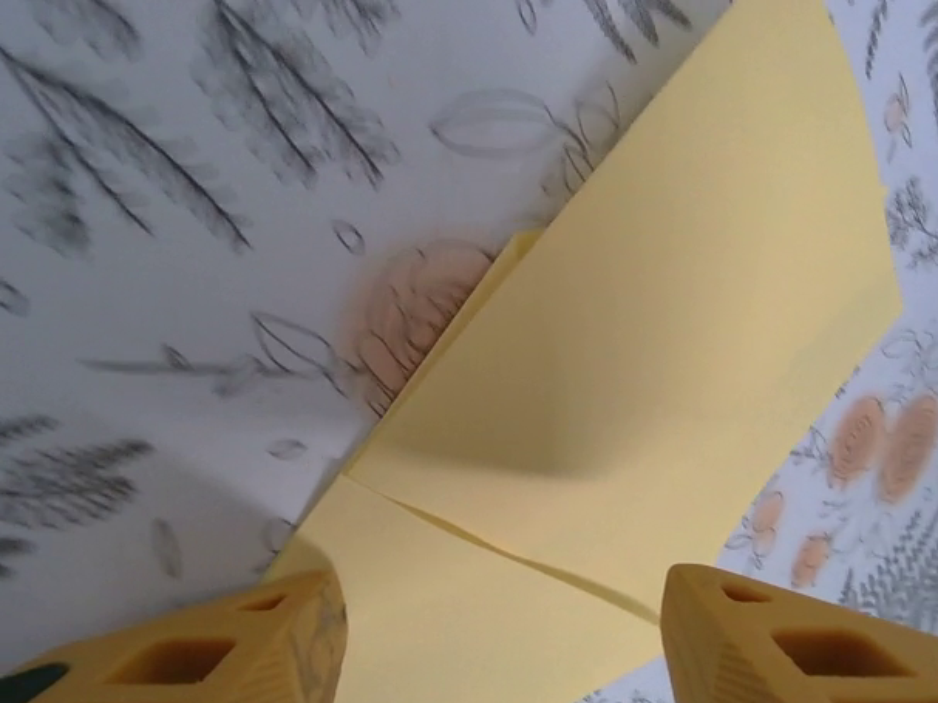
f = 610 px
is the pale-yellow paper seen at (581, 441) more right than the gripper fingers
yes
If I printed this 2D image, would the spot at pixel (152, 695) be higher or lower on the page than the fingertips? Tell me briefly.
The spot at pixel (152, 695) is lower in the 2D image.
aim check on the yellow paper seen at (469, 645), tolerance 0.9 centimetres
no
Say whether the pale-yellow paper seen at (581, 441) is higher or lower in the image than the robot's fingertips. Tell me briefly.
In the image, the pale-yellow paper seen at (581, 441) appears higher than the robot's fingertips.
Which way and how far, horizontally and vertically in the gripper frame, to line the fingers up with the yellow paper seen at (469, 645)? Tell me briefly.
You'd move 0.5 centimetres to the left and 2.2 centimetres down.
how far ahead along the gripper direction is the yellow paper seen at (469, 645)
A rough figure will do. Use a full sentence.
To be level with the yellow paper seen at (469, 645), the gripper must still advance 1 centimetre.
